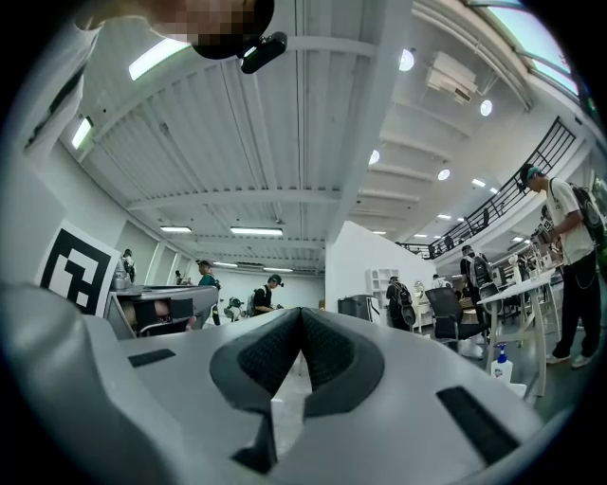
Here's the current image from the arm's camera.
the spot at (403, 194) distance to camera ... 634 centimetres
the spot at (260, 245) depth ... 407 centimetres
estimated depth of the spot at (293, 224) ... 329 centimetres
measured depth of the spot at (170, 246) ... 422 centimetres
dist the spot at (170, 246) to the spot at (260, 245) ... 377 centimetres
